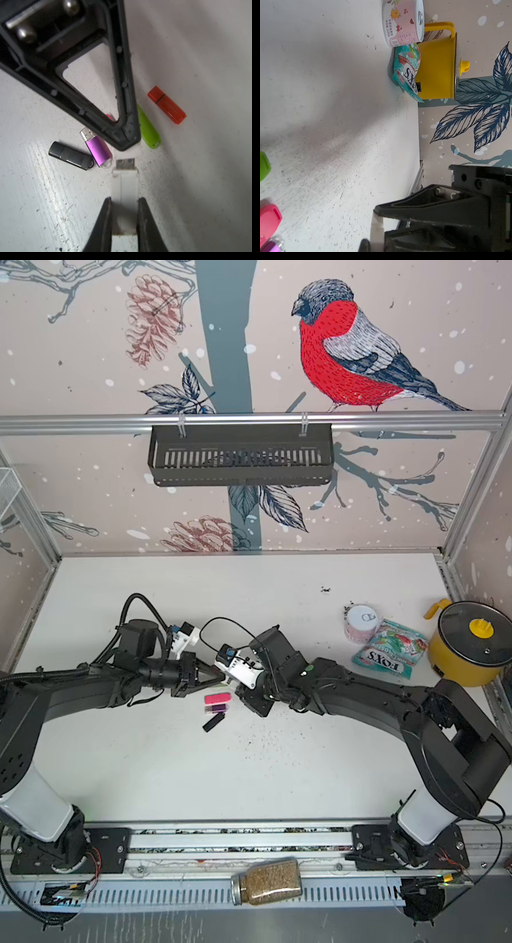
**Question:** How far does the camera sit from the white cap @ column 376, row 236?
Options: 0.04 m | 0.09 m
**Answer:** 0.09 m

